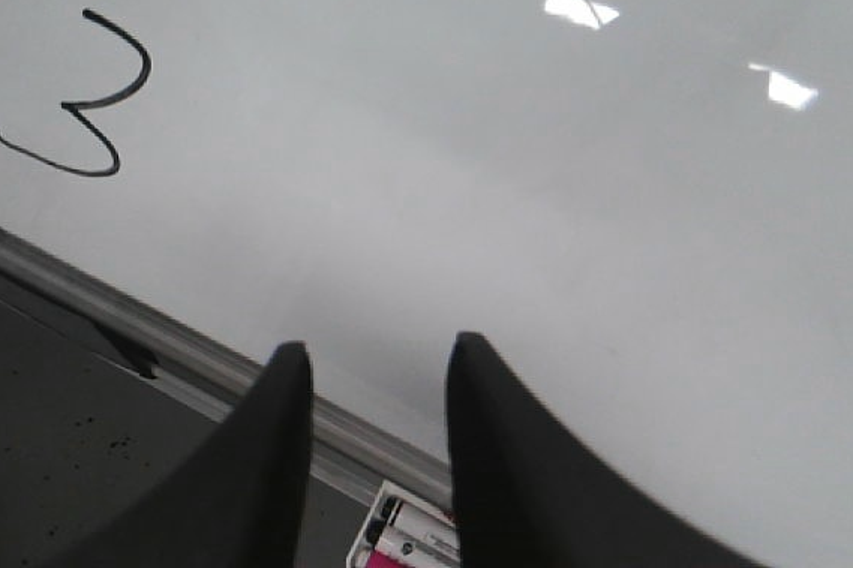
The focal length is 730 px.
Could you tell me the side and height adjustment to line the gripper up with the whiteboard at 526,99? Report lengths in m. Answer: Correction is 0.051 meters to the right and 0.012 meters up.
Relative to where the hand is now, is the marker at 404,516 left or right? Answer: Should be right.
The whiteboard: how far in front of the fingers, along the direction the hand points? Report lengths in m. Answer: Around 0.152 meters forward.
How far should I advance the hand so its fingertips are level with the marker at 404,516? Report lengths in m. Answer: Looks like 0.251 meters.
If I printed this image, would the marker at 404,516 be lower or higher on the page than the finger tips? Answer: In the image, the marker at 404,516 appears lower than the finger tips.
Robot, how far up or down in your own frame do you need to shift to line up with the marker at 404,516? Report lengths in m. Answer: A correction of 0.269 meters down.
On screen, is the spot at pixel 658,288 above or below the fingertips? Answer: In the camera image, the spot at pixel 658,288 is above the fingertips.
